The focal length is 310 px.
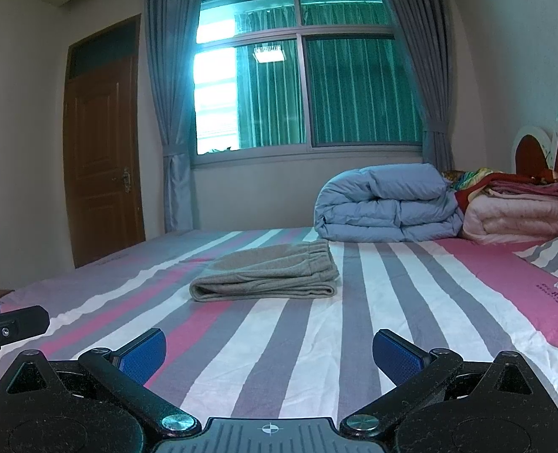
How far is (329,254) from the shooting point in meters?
0.645

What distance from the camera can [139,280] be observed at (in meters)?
0.729

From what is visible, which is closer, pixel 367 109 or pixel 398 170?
pixel 398 170

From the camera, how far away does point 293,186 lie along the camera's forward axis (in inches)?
74.81

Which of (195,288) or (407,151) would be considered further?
(407,151)

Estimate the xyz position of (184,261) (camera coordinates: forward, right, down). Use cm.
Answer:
(91.0, -28.6, 10.1)

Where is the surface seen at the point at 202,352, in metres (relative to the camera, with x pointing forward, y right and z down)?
(0.357, -0.096, 0.155)

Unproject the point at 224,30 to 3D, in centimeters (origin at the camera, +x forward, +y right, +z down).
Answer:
(192.1, -38.4, -142.7)

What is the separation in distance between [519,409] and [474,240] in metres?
1.034

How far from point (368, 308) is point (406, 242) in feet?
1.778

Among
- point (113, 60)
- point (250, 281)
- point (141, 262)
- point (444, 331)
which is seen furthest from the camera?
point (113, 60)

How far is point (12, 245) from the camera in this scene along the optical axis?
1.628 m

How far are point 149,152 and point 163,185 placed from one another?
0.997ft

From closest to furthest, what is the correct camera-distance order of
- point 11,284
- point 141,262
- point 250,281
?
point 250,281, point 141,262, point 11,284

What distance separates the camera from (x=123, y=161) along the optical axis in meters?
2.029

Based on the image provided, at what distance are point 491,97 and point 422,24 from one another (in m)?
0.639

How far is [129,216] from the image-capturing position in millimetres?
2073

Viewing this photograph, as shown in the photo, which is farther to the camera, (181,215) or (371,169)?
(181,215)

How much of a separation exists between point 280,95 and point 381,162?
775 mm

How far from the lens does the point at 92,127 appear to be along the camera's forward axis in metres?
2.031

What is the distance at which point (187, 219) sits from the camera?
1912mm

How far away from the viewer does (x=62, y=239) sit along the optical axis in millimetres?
2118

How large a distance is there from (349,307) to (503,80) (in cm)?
171.5
